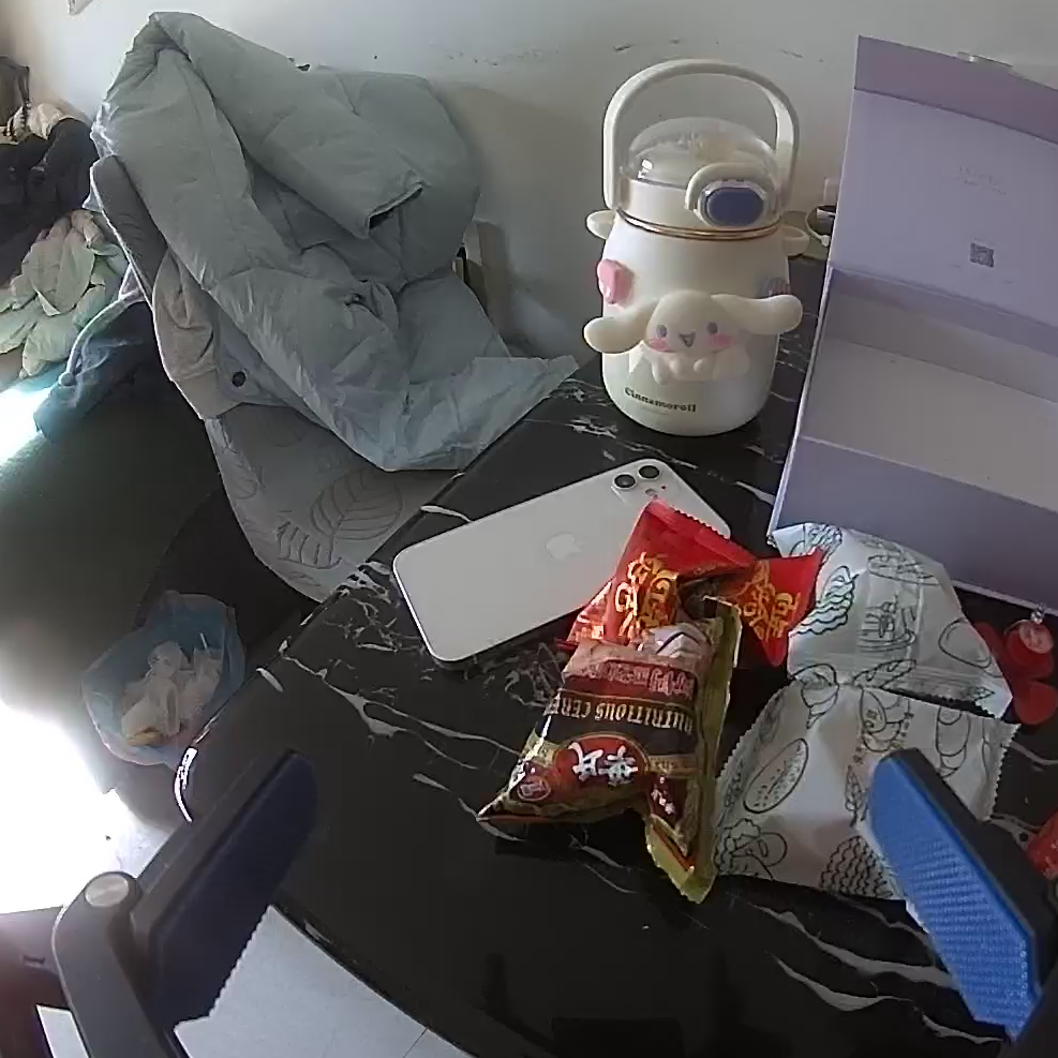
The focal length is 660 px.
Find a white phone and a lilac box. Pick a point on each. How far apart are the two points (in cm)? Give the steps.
White phone: pixel (506, 575), depth ≈ 28.6 cm
Lilac box: pixel (970, 425), depth ≈ 37.4 cm
Gap in the image plane ≈ 29.7 cm
Depth gap = 37.4 - 28.6 = 8.8 cm
Total distance = √(gap in the image plane² + depth gap²) = √(29.7² + 8.8²) = 31.0 cm
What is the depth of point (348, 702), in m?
0.250
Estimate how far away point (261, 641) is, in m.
0.917
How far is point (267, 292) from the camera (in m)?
0.596
